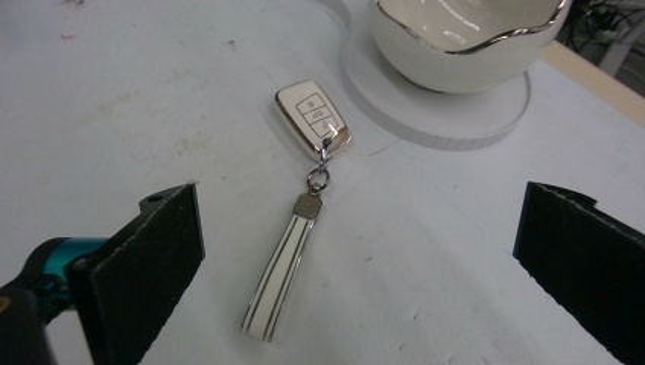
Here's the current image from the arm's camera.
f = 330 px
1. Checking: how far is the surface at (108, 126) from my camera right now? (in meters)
0.239 m
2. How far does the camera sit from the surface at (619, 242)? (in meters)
0.066 m
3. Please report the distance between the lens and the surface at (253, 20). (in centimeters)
31.6 cm
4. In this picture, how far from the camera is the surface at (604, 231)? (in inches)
2.7 in
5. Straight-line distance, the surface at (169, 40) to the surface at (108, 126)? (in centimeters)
10.2 cm
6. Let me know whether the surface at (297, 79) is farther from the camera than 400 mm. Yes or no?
no
